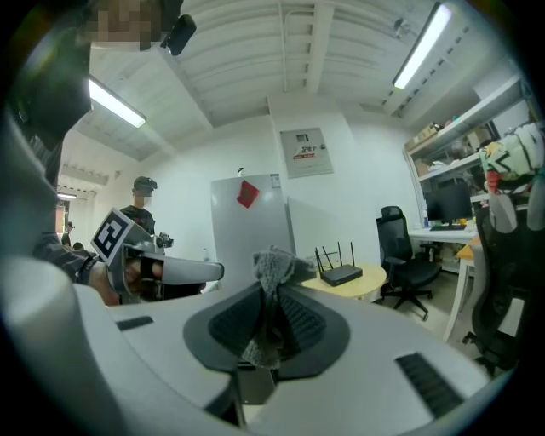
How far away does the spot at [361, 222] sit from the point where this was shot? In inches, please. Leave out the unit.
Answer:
45.8
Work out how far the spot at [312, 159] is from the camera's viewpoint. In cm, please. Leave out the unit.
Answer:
125.5
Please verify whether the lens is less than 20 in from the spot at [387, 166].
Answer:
no
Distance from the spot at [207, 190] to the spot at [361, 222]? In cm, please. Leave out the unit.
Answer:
185.3
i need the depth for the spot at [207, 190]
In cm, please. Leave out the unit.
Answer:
156.0
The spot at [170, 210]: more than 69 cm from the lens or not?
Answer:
yes
